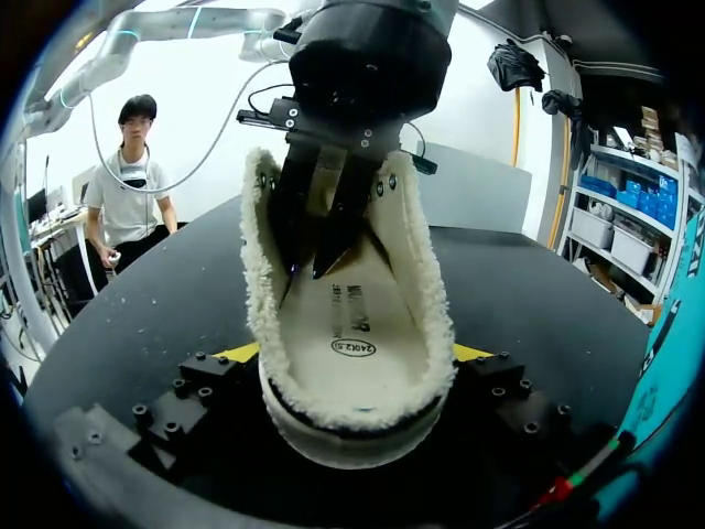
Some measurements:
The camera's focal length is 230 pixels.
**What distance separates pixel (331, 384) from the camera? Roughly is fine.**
Somewhere near 7 centimeters.

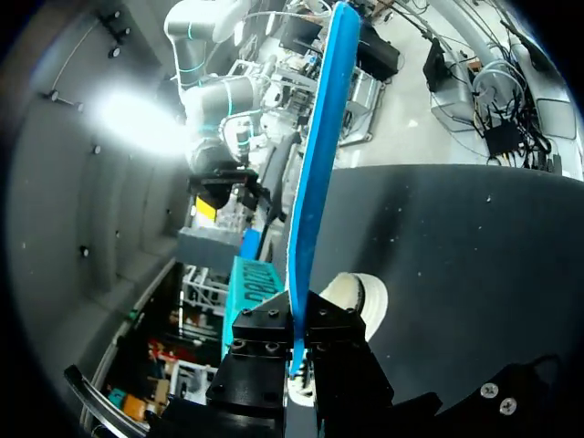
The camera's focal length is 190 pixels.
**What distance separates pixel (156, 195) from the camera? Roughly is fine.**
Somewhere near 367 centimeters.

